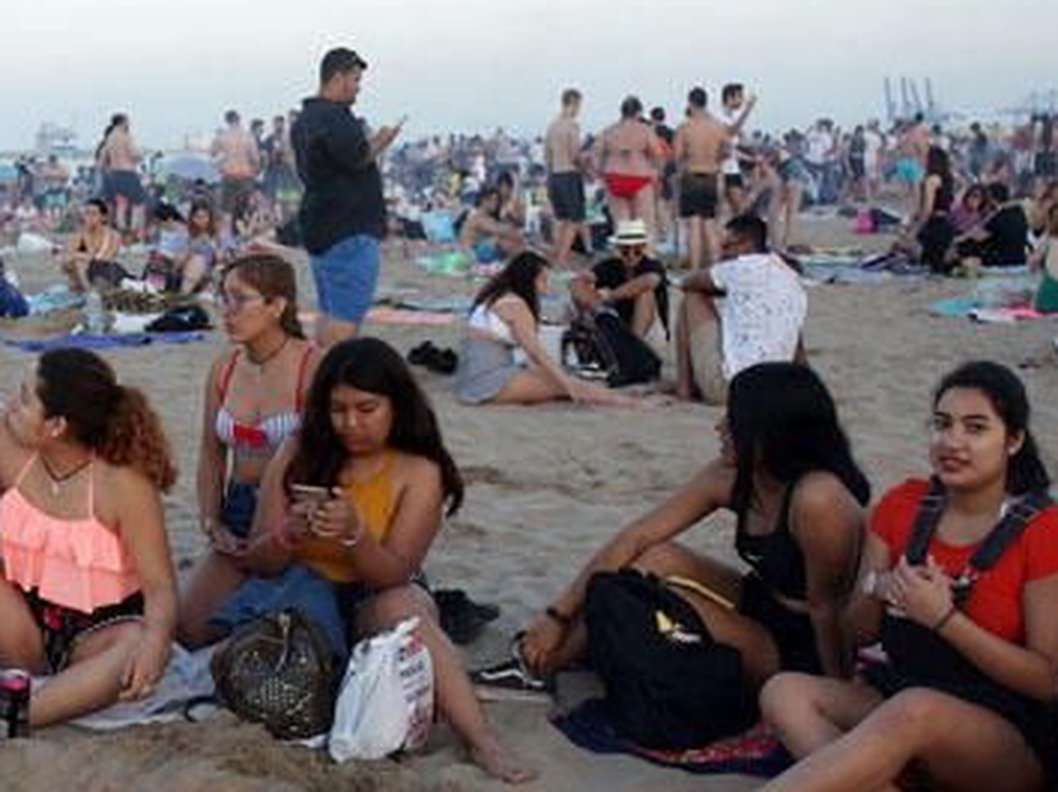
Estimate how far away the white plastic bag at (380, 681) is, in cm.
420.7
